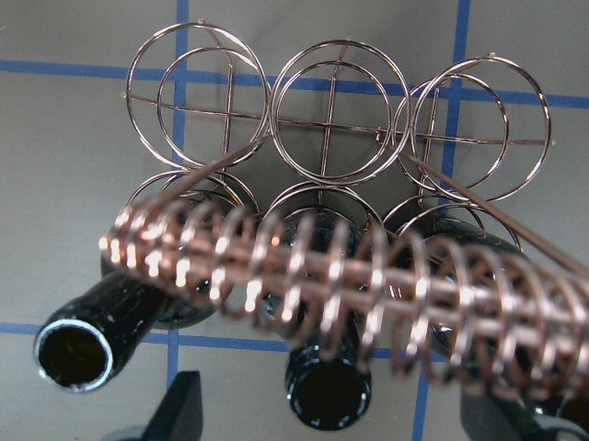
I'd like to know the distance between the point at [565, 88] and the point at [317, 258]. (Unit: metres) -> 0.354 metres
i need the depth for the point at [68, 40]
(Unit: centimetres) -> 36.2 centimetres
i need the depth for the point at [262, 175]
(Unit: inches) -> 14.8 inches
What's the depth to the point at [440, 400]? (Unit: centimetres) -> 40.2 centimetres
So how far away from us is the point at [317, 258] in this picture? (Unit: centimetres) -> 11.6 centimetres
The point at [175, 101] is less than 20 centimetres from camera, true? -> no
